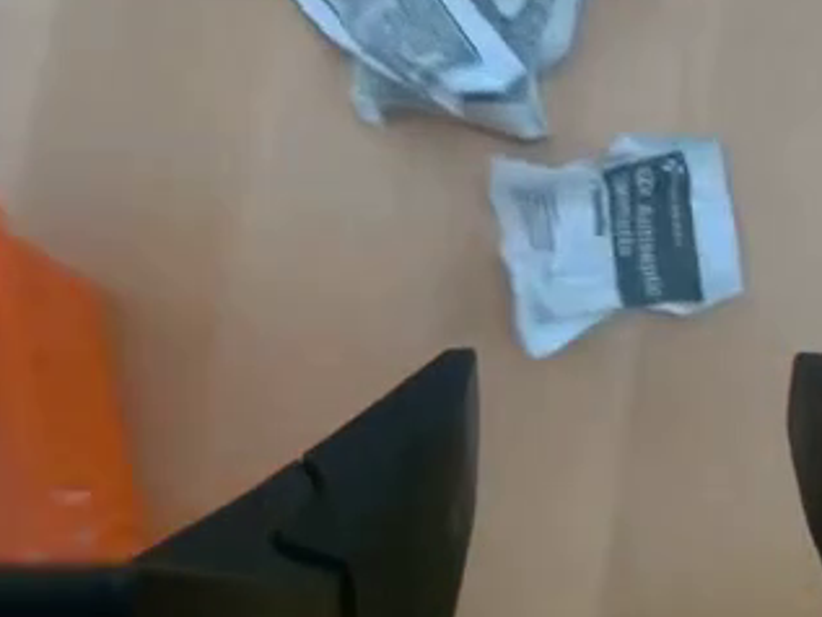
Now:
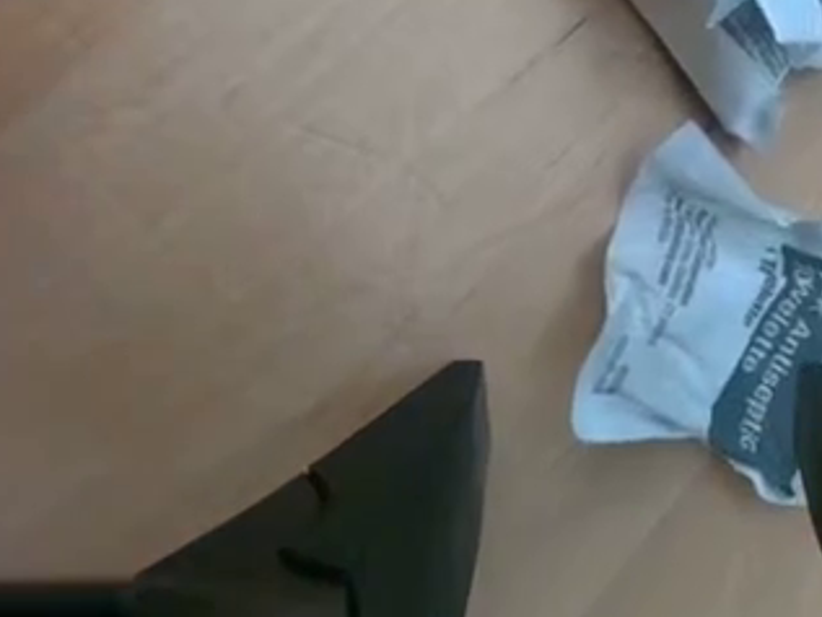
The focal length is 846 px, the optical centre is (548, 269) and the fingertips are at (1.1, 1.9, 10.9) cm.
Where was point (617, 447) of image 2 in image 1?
[568, 345]
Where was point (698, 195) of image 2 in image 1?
[532, 189]
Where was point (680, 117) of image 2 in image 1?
[492, 157]
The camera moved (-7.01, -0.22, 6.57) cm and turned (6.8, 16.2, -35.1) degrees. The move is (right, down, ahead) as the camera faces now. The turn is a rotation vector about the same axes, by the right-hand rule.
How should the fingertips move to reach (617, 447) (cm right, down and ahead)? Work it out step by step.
Same point in image 1: (568, 345)
Lens distortion: small
With the camera's turn undone = (568, 345) rotated by (-6.8, -16.2, 35.1) degrees = (255, 371)
Shift in x = 255 - 617 = -362 px
Pixels from centre = 255 - 548 = -293 px
Depth = (focal length * move right - pixels from centre * move ahead) / shift = (846 * (-7.01) - (-293) * 6.57) / (-362) = (-5930.46 - (-1925.01)) / (-362) = -4005.45 / (-362) = 11.1 cm
Right of the camera = (x - centre x) * depth / focal length = (617 - 548) * 11.1 / 846 = 0.9 cm
Down from the camera = (y - centre y) * depth / focal length = (447 - 269) * 11.1 / 846 = 2.3 cm
Offset = (right, down, depth) - fingertips = (0.9, 2.3, 11.1) - (1.1, 1.9, 10.9) = (-0.2, 0.4, 0.2) cm
If I closed now, would that point be between the fingertips? yes
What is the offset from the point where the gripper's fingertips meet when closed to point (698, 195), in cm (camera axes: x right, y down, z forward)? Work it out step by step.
Same point in image 1: (532, 189)
Lens distortion: small
With the camera's turn undone = (532, 189) rotated by (-6.8, -16.2, 35.1) degrees = (322, 215)
Shift in x = 322 - 698 = -376 px
Pixels from centre = 322 - 548 = -226 px
Depth = (focal length * move right - pixels from centre * move ahead) / shift = (846 * (-7.01) - (-226) * 6.57) / (-376) = (-5930.46 - (-1484.82)) / (-376) = -4445.64 / (-376) = 11.8 cm
Right of the camera = (x - centre x) * depth / focal length = (698 - 548) * 11.8 / 846 = 2.1 cm
Down from the camera = (y - centre y) * depth / focal length = (195 - 269) * 11.8 / 846 = -1.0 cm
Offset = (right, down, depth) - fingertips = (2.1, -1.0, 11.8) - (1.1, 1.9, 10.9) = (1.0, -2.9, 0.9) cm
If I closed now, would that point be between the fingertips? no
